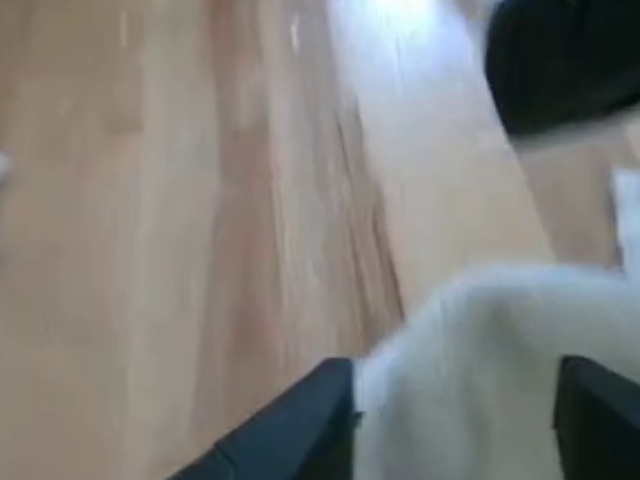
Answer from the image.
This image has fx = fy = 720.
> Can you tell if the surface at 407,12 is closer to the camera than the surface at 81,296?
No
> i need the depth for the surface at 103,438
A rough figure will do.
19 cm
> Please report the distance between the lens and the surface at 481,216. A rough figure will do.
24 cm
